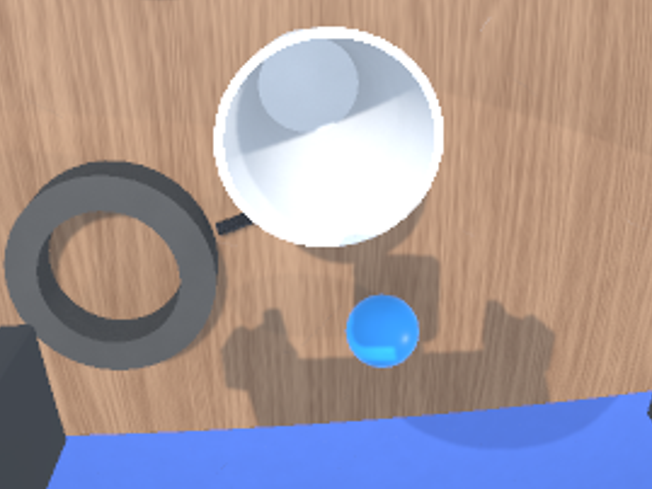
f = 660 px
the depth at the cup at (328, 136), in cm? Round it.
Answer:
31 centimeters.
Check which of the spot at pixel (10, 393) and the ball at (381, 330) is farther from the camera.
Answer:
The ball at (381, 330).
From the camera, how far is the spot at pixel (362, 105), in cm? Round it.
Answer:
31 centimeters.
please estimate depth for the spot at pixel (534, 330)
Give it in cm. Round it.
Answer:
39 centimeters.
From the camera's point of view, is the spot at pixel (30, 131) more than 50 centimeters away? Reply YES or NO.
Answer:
NO.
